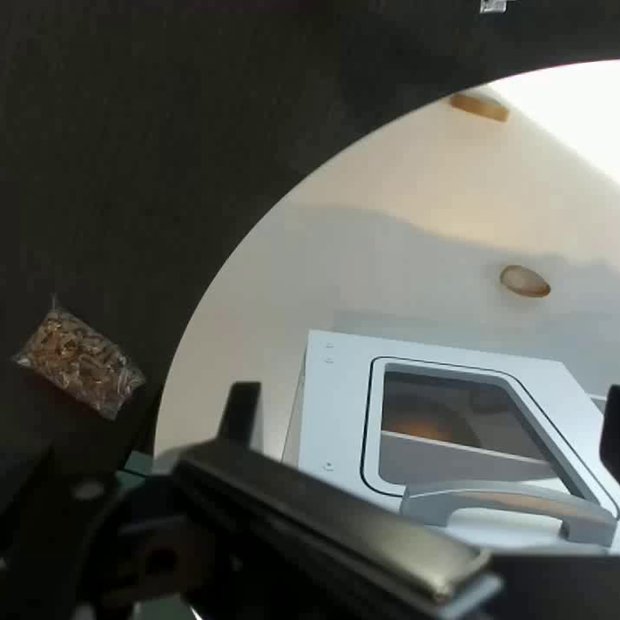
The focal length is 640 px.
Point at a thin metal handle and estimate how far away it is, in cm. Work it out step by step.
Position in the image: (430, 499)
Opposite edges: (403, 495), (616, 521)
Size in the image = sqrt((616 - 403)^2 + (521 - 495)^2) = 215 px
Real size ≈ 12.5 cm
Distance = focal length * real size / size in the image = 640 * 12.5 / 215 = 37.2 cm
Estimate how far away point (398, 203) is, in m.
0.64
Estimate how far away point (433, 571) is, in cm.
7.7
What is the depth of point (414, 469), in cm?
42.8
